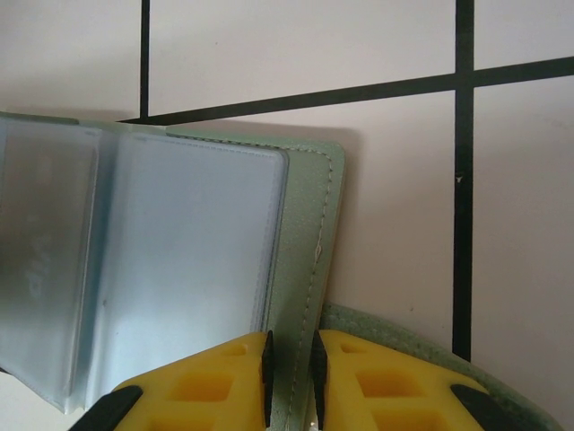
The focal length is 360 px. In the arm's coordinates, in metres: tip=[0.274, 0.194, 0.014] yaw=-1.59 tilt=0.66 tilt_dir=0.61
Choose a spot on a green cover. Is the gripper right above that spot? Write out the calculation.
Green cover: at (371, 328)
Going straight down, the gripper lands at: (294, 350)
Offset right in the picture ≈ 0.020 m
Offset up in the picture ≈ 0.006 m
Picture right, in the arm's axes = (cos(yaw), sin(yaw)) = (cos(-1.59), sin(-1.59)) = (-0.019, -1.000)
Picture up, in the arm's axes = (-sin(yaw), cos(yaw)) = (1.000, -0.019)
Move = offset right × picture right + offset up × picture up = 0.020 × (-0.019, -1.000) + 0.006 × (1.000, -0.019) = (0.006, -0.020) m
New position = tip + move = (0.274, 0.194) + (0.006, -0.020) = (0.280, 0.174) m
Distance to move = √(0.006² + (-0.020)²) = 0.021 m
Lined up (within 0.02 m)? 0.021 ≥ 0.02, so no
